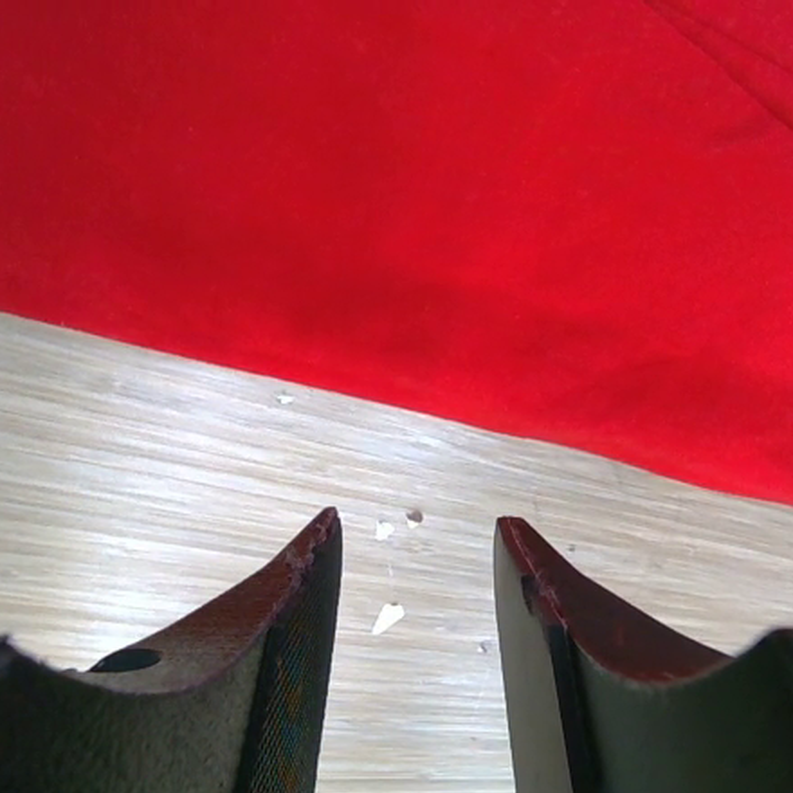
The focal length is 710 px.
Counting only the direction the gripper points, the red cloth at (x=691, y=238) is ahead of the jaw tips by 0.090 m.
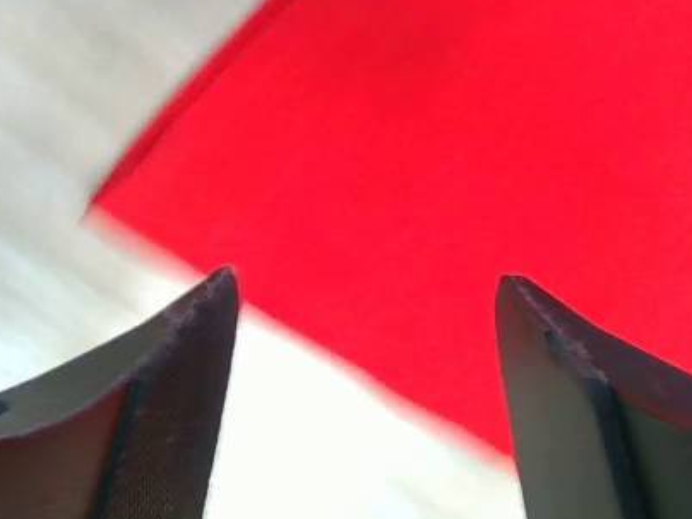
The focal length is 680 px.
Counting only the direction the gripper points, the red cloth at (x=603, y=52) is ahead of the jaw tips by 0.110 m.
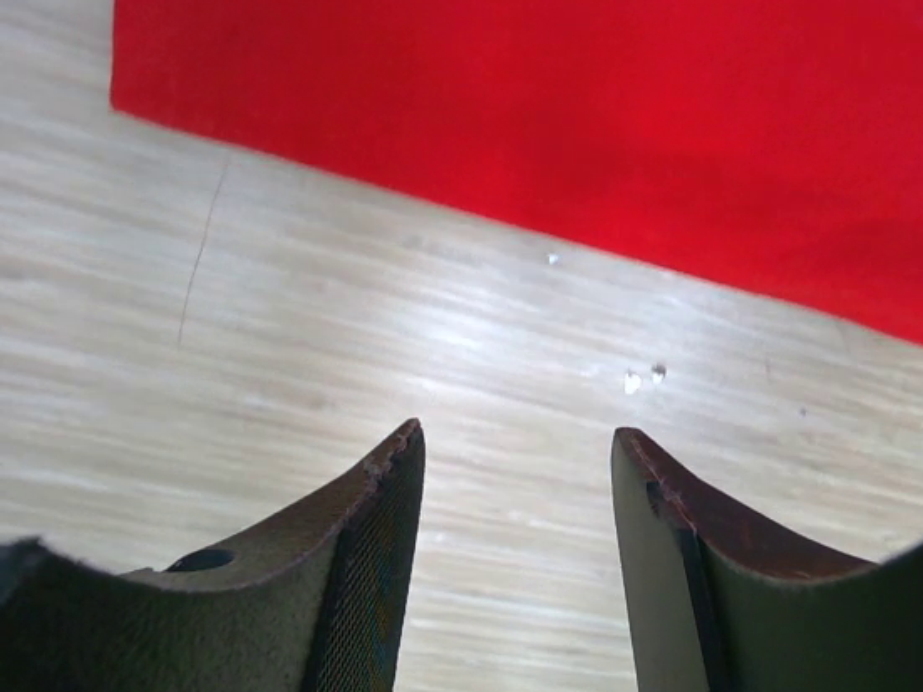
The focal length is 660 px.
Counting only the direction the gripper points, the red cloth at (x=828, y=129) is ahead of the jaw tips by 0.109 m.
